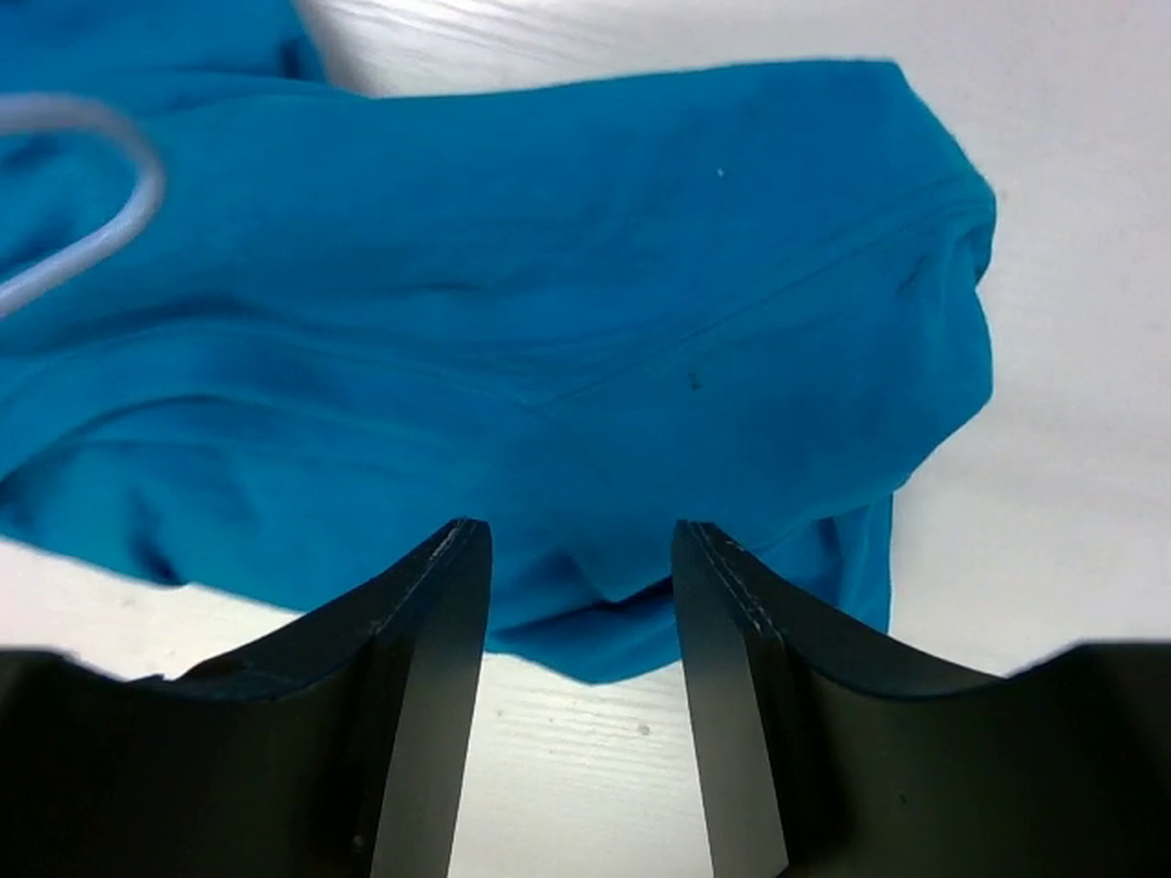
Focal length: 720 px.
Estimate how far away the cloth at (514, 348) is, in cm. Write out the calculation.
Real size: about 20.2 cm
Endpoints: (40, 300), (986, 397)
Size in the image = sqrt((986 - 40)^2 + (397 - 300)^2) = 951 px
Depth = focal length * real size / size in the image = 720 * 20.2 / 951 = 15.3 cm
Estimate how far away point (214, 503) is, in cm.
18.1
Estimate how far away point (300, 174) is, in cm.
14.0
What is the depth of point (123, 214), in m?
0.14
